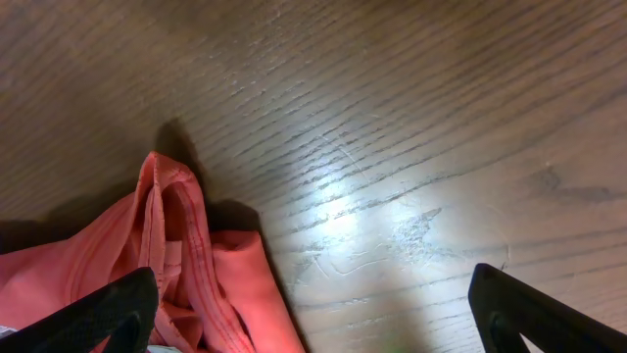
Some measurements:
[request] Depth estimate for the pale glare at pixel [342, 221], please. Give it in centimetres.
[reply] 18cm
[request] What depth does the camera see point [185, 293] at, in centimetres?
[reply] 19cm
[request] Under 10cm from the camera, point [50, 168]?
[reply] nope
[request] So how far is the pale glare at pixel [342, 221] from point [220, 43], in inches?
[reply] 4in
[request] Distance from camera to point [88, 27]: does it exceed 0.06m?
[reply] yep
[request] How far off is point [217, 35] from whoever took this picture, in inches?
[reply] 6in
